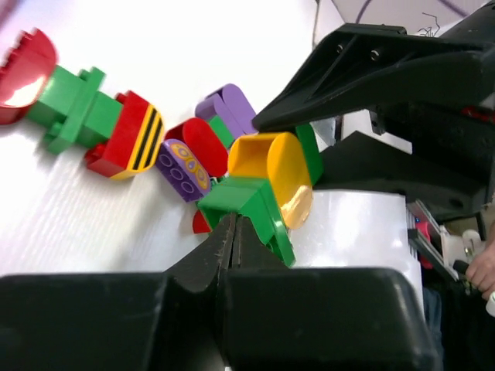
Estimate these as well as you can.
How far ahead, along the approach direction, is the purple brick at [178, 164] from the gripper fingers?
~10.1 centimeters

Give me the side offset to the purple brick at [178, 164], measured from the fingertips.
5.5 centimeters to the left

